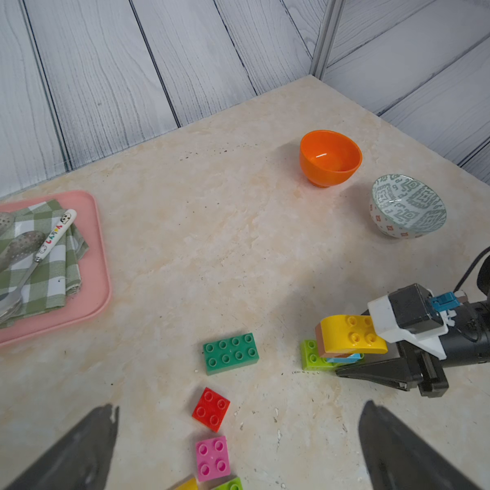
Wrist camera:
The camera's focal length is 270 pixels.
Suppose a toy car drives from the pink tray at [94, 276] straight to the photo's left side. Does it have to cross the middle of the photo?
No.
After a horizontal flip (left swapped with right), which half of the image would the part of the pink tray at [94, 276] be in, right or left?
Right.
